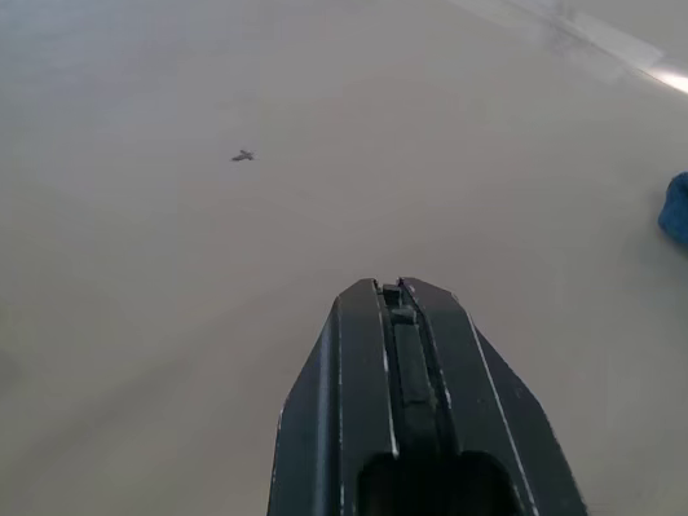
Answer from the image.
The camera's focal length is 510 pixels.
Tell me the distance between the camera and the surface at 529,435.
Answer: 6.1 cm.
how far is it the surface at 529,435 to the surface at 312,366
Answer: 2.9 cm.
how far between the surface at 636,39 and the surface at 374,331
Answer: 34.1 cm.
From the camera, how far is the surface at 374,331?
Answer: 7.2 cm.
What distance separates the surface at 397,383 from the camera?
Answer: 6.5 cm.
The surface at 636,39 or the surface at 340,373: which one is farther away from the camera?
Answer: The surface at 636,39.
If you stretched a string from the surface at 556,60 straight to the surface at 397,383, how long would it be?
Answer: 29.2 cm.
